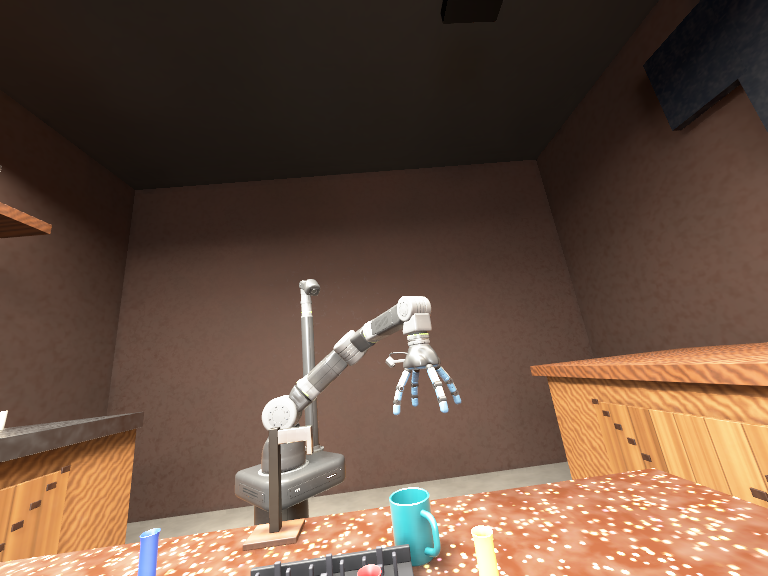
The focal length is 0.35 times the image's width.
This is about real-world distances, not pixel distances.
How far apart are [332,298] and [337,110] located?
193.2cm

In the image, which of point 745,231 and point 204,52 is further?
point 204,52

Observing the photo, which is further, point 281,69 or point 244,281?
point 244,281

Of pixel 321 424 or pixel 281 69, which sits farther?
pixel 321 424

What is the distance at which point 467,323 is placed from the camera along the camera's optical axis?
10.930 ft

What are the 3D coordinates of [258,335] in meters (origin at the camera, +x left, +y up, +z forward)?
(1.384, -0.524, 3.225)

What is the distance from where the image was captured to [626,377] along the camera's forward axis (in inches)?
47.04

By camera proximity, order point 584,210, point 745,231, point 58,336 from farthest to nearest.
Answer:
point 584,210
point 58,336
point 745,231

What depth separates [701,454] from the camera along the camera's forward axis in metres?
0.961

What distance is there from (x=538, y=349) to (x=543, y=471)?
118.8 cm

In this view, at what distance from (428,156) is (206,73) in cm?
237.8

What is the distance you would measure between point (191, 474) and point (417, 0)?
4.470 meters

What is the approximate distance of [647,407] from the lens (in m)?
1.170

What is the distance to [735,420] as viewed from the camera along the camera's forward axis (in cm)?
88.4

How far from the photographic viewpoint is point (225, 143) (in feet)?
10.195

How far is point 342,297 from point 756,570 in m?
3.136

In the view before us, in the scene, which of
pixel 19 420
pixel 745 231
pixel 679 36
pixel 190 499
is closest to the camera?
pixel 745 231

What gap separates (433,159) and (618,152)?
188.5 centimetres

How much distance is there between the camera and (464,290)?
3435 millimetres

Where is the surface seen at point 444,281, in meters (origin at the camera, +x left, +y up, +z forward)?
(-0.715, 0.077, 3.457)

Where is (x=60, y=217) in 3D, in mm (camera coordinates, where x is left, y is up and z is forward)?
(2995, 653, 2707)

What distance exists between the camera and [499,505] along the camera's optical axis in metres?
0.663

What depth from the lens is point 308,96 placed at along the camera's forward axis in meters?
2.692
